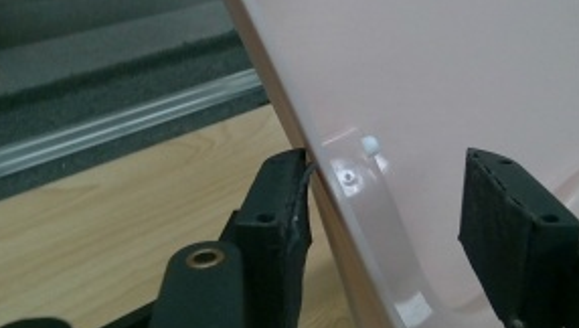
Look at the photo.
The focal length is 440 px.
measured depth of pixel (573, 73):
0.183 m
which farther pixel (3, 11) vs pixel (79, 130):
Pixel (3, 11)
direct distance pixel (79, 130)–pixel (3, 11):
0.620 m
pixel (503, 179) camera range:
0.080 m
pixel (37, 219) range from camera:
0.285 m
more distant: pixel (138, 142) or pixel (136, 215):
Pixel (138, 142)
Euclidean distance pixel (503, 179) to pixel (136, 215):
0.250 m
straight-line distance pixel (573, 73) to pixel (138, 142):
1.084 m
